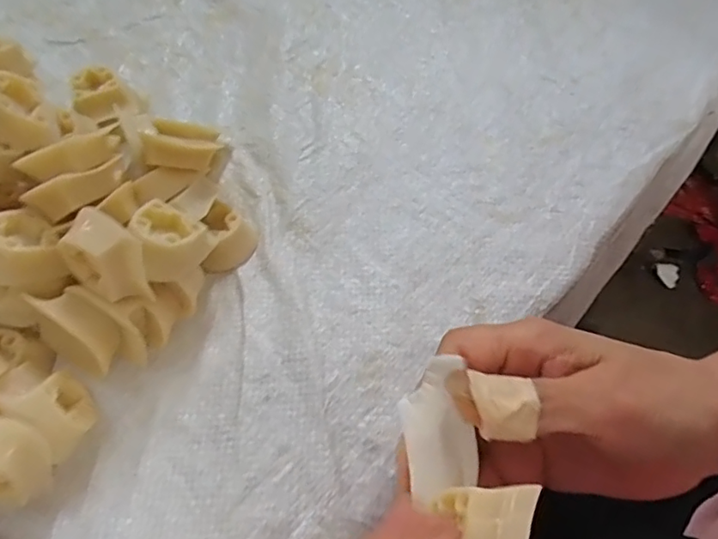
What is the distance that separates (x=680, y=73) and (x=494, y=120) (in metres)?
0.154

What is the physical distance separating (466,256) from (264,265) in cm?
11.9

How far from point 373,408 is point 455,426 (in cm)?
8.2

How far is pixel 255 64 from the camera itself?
15.71 inches

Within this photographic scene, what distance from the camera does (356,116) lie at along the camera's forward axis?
1.235 ft

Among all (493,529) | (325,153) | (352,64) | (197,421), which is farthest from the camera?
(352,64)

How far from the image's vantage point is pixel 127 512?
245 mm

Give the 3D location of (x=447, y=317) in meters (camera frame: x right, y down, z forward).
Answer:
(0.048, 0.027, 0.297)

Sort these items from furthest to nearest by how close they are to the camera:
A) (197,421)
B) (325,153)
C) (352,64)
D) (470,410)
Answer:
1. (352,64)
2. (325,153)
3. (197,421)
4. (470,410)

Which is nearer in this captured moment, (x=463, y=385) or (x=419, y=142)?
(x=463, y=385)

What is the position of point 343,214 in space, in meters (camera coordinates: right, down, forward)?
(-0.010, -0.034, 0.335)

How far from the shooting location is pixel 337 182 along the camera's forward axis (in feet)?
1.134

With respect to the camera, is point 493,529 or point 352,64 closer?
point 493,529

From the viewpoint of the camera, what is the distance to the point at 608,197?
340 millimetres

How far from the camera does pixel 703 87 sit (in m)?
0.398

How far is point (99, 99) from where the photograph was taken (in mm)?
340

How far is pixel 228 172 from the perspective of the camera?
13.79 inches

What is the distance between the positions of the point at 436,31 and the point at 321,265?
0.230m

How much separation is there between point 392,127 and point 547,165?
0.107 metres

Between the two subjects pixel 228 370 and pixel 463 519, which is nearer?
pixel 463 519

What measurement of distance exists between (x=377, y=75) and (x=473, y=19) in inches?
4.15

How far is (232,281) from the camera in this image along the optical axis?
1.007 feet

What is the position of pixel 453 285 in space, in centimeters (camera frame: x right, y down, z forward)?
(5.4, 0.9, 31.0)
